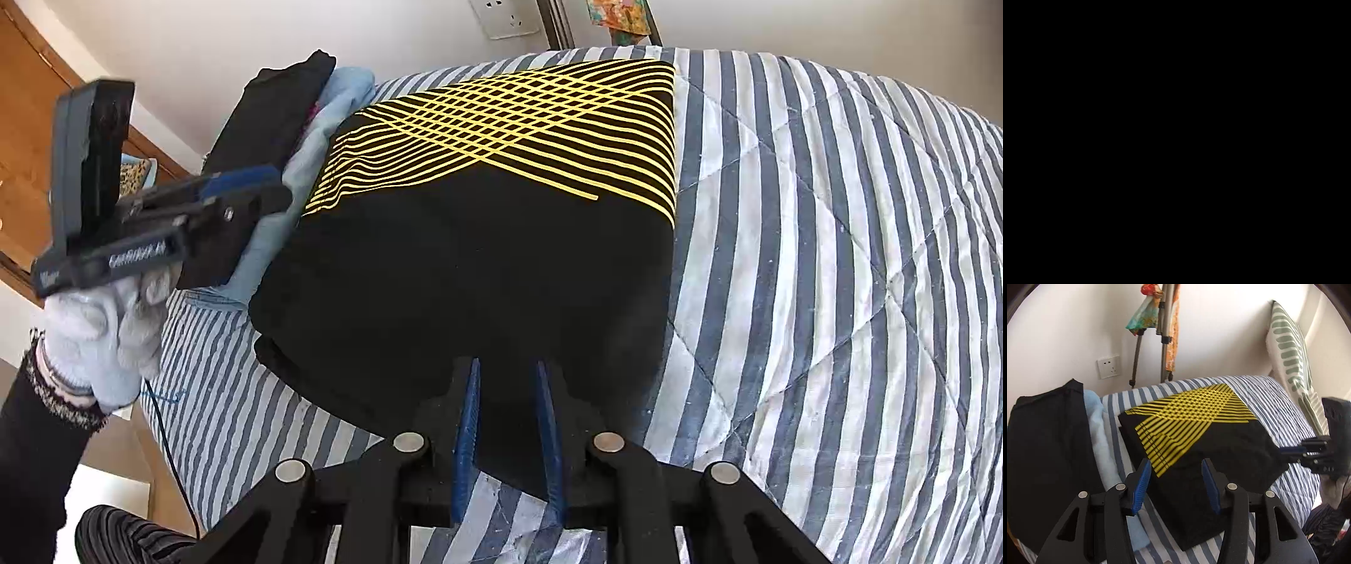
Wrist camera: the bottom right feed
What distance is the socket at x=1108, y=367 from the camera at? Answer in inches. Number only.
16.0
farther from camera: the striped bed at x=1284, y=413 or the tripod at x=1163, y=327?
striped bed
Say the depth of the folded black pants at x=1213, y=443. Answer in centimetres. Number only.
20.0
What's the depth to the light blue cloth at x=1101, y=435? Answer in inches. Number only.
6.2
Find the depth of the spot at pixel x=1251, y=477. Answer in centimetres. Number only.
17.5
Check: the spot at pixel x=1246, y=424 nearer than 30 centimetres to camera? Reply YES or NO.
YES
